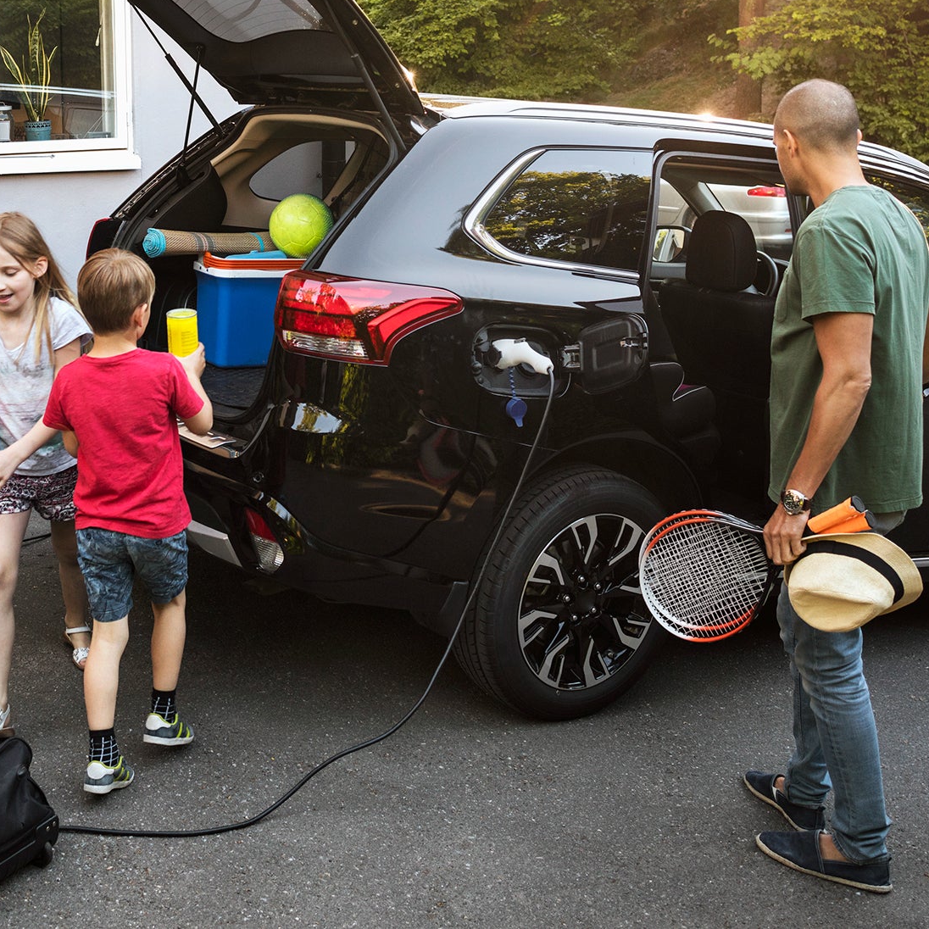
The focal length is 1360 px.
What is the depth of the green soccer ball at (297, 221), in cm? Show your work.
Edges: (320, 198), (277, 247)
Real size ≈ 24.2 cm
Size in pixels = √((320 - 277)² + (247 - 198)²) = 65 px
Depth = focal length · real size / size in pixels = 1360 · 24.2 / 65 = 506.3 cm
